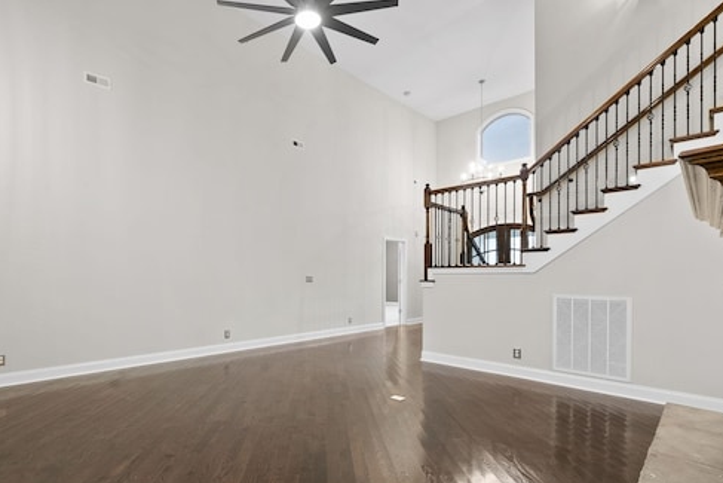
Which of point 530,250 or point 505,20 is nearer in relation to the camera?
point 530,250

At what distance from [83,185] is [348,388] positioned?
396 centimetres

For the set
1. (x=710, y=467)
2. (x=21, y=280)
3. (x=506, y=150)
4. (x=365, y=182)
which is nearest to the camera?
(x=710, y=467)

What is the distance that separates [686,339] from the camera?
396 centimetres

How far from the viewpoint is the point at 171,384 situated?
13.6 ft

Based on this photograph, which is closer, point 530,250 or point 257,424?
point 257,424

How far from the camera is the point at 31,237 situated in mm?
4200

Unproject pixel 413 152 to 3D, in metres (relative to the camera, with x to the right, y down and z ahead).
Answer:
(1.25, -2.22, 10.71)

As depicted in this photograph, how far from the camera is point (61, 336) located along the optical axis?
4304 mm

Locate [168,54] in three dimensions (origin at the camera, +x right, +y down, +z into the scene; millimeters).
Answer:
(-2738, -2620, 5651)

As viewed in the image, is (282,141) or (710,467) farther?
(282,141)

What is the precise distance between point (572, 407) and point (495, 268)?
5.84 feet

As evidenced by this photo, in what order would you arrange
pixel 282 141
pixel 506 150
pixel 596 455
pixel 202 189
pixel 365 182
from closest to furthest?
1. pixel 596 455
2. pixel 202 189
3. pixel 282 141
4. pixel 365 182
5. pixel 506 150

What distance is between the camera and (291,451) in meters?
2.67

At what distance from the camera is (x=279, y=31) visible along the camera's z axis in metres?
7.24

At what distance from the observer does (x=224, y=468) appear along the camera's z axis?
7.76 ft

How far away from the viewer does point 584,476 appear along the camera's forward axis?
8.23 feet

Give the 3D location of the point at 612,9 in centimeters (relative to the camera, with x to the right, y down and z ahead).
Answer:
(309, -287, 570)

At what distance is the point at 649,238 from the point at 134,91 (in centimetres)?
614

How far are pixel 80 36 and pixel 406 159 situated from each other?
23.7 ft

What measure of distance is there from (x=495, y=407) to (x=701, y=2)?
5015 mm

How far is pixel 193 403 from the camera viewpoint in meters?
3.58

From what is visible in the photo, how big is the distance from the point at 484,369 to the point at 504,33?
20.2 ft
